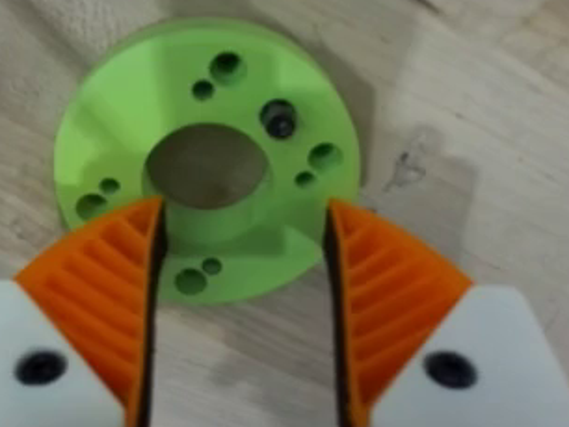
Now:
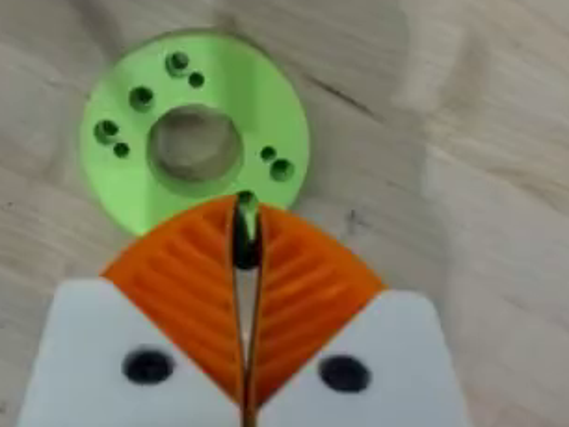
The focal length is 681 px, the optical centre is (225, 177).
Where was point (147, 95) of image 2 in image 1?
moved
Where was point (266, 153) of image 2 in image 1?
moved
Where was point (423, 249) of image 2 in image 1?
[490, 204]
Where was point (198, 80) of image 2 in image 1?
moved
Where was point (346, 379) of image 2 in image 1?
on the gripper
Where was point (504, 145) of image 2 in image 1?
out of view
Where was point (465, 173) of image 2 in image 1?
[561, 104]
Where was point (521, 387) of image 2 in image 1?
out of view
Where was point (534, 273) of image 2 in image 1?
out of view
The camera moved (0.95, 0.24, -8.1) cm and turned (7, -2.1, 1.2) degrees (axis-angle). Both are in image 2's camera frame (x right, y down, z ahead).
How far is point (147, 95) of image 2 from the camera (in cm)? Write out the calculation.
Same point in image 1: it moved, so can't triangulate
Estimated depth ≈ 26.5 cm
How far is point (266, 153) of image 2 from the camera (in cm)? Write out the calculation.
Same point in image 1: it moved, so can't triangulate
Estimated depth ≈ 27.3 cm
